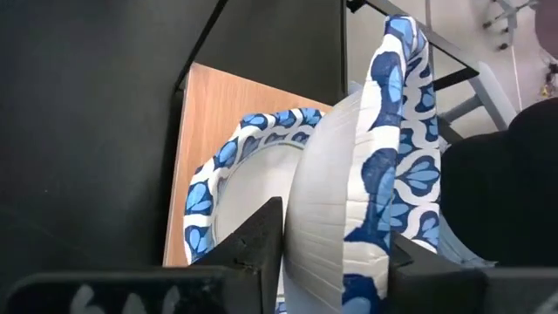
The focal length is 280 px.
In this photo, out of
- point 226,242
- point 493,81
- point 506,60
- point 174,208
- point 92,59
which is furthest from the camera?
point 506,60

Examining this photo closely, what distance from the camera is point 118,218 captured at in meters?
0.23

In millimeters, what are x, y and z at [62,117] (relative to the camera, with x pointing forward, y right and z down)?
(224, -176, -34)

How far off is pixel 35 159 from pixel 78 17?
0.415 ft

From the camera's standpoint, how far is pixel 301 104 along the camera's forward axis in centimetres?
29.7

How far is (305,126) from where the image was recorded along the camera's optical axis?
0.24m

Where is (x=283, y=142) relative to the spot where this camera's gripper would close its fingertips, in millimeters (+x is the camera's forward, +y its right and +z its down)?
(140, -8, -34)

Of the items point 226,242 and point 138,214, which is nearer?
point 226,242

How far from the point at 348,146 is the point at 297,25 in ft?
1.17

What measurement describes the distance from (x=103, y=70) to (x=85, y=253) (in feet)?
0.50

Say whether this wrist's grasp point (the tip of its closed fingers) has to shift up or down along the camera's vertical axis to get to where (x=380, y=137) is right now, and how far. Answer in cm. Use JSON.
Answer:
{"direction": "up", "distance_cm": 2.4}

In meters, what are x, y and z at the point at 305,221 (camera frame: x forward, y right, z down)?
(0.078, 0.007, 0.017)

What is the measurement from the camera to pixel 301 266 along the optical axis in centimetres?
7.8

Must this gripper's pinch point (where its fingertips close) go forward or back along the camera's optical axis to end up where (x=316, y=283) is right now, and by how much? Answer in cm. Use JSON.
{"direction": "back", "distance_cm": 3.9}

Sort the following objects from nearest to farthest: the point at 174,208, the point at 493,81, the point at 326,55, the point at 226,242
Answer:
the point at 226,242 → the point at 174,208 → the point at 326,55 → the point at 493,81

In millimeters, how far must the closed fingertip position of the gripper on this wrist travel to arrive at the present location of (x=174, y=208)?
141

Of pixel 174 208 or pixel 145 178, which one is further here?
pixel 145 178

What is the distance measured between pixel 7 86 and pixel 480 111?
3.643 feet

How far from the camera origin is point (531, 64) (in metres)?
3.33

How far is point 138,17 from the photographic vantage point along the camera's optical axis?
0.27 metres

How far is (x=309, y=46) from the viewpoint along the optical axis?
38.2 cm

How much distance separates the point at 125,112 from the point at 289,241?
225 millimetres

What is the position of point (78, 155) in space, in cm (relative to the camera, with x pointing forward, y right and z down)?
(22.5, -16.3, -0.3)

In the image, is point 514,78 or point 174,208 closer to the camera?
point 174,208

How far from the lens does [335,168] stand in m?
0.07

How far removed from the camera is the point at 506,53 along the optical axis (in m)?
2.97

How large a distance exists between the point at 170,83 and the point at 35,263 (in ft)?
0.59
